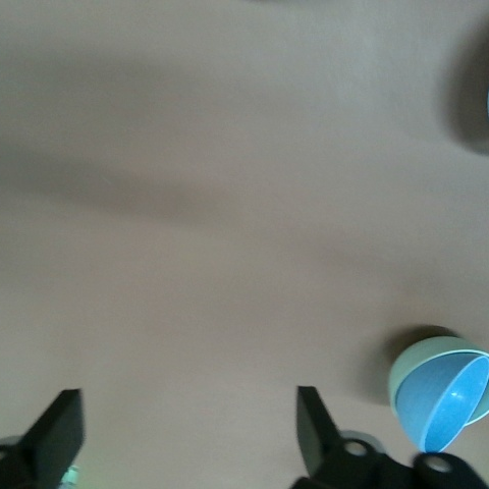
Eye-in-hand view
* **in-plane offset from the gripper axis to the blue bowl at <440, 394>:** 249 mm right, then 115 mm down
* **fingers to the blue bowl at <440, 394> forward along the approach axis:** 243 mm
